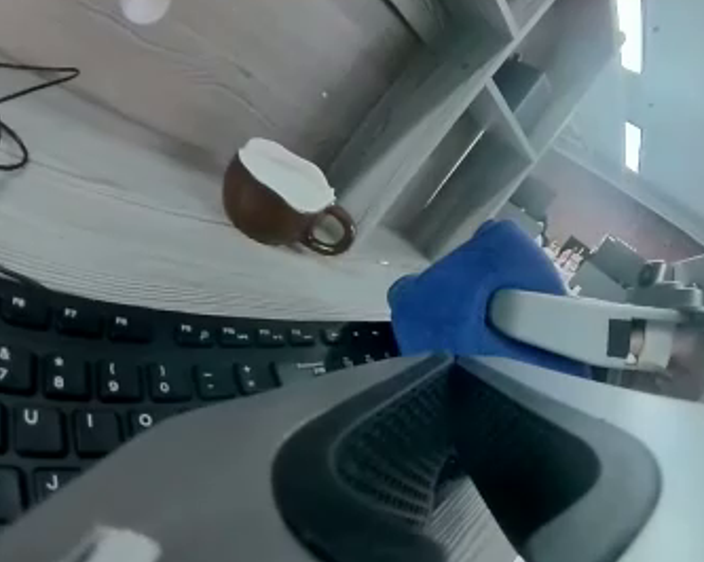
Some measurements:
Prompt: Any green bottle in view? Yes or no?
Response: no

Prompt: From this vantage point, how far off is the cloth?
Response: 0.6 ft

